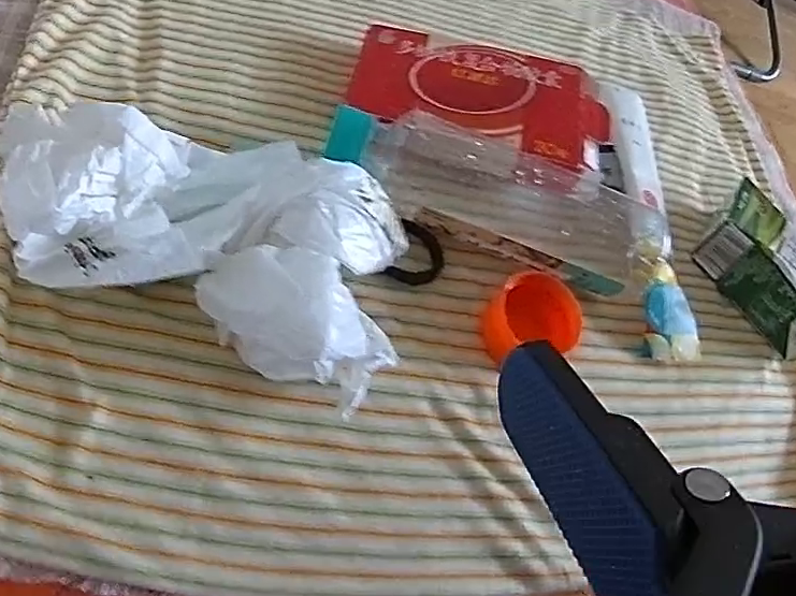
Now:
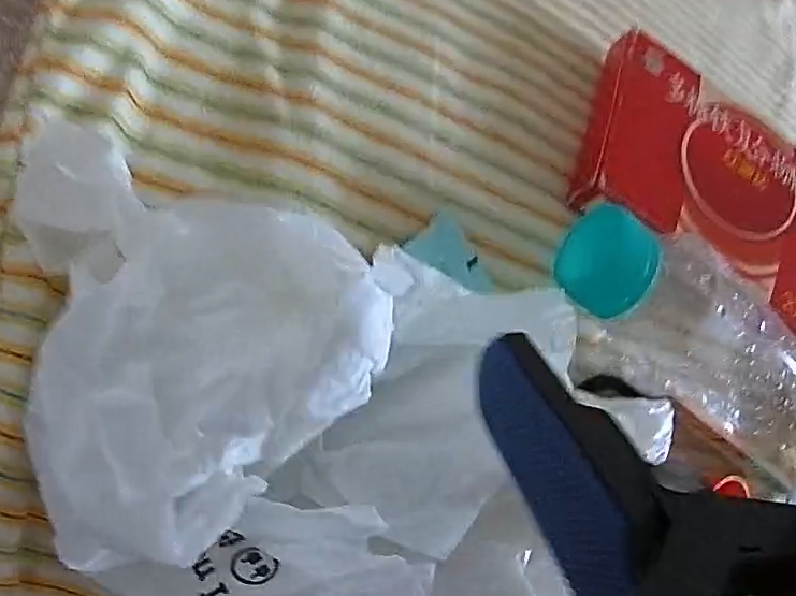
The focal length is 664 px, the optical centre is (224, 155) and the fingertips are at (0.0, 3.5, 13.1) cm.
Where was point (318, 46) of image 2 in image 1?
[157, 77]
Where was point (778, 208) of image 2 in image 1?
[512, 92]
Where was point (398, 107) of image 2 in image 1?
[207, 98]
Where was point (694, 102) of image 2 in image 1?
[422, 50]
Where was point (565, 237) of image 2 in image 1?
[322, 138]
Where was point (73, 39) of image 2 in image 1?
[26, 89]
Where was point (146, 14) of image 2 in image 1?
[62, 76]
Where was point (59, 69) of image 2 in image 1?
[20, 101]
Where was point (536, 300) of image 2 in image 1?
[272, 145]
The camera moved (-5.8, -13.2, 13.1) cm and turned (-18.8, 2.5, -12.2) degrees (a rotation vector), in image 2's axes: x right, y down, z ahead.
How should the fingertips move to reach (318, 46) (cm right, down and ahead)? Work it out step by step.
Match in image 1: (157, 77)
Lens distortion: small
Corrected for the turn = (157, 77) rotated by (18.8, -2.5, 12.2) degrees = (164, -179)
Shift in y = -179 - 46 = -225 px
Pixels from centre = -179 - 155 = -334 px
Depth = (focal length * move down - pixels from centre * move ahead) / shift = (664 * (-13.2) - (-334) * 13.1) / (-225) = (-8764.8 - (-4375.4)) / (-225) = -4389.4 / (-225) = 19.5 cm
Right of the camera = (x - centre x) * depth / focal length = (318 - 224) * 19.5 / 664 = 2.8 cm
Down from the camera = (y - centre y) * depth / focal length = (46 - 155) * 19.5 / 664 = -3.2 cm
From the fingertips = (right, down, depth) - fingertips = (2.8, -3.2, 19.5) - (0.0, 3.5, 13.1) = (2.8, -6.7, 6.4) cm
Is that point where the fingertips would close? no
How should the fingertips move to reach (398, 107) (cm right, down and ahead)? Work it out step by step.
Match in image 1: (207, 98)
Lens distortion: small
Corrected for the turn = (207, 98) rotated by (18.8, -2.5, 12.2) degrees = (213, -141)
Shift in y = -141 - 107 = -248 px
Pixels from centre = -141 - 155 = -296 px
Depth = (focal length * move down - pixels from centre * move ahead) / shift = (664 * (-13.2) - (-296) * 13.1) / (-248) = (-8764.8 - (-3877.6)) / (-248) = -4887.2 / (-248) = 19.7 cm
Right of the camera = (x - centre x) * depth / focal length = (398 - 224) * 19.7 / 664 = 5.2 cm
Down from the camera = (y - centre y) * depth / focal length = (107 - 155) * 19.7 / 664 = -1.4 cm
From the fingertips = (right, down, depth) - fingertips = (5.2, -1.4, 19.7) - (0.0, 3.5, 13.1) = (5.2, -4.9, 6.6) cm
Is that point where the fingertips would close? no
